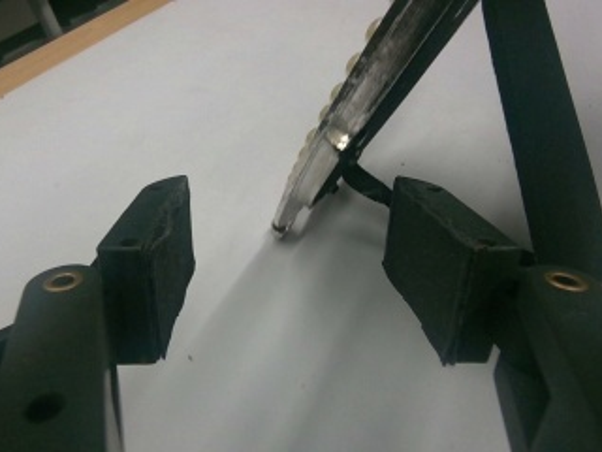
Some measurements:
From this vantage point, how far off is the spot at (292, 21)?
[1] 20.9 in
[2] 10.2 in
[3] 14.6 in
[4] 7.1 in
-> 3
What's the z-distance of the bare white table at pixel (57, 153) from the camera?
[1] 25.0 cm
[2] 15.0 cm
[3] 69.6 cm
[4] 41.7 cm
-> 1
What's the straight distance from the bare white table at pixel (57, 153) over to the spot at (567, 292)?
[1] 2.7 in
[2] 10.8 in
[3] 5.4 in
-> 2
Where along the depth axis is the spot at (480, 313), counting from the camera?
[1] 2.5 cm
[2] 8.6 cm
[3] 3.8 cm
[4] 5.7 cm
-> 2
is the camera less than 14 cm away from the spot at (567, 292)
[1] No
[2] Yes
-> 2
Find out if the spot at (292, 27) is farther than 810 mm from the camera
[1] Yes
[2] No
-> 2
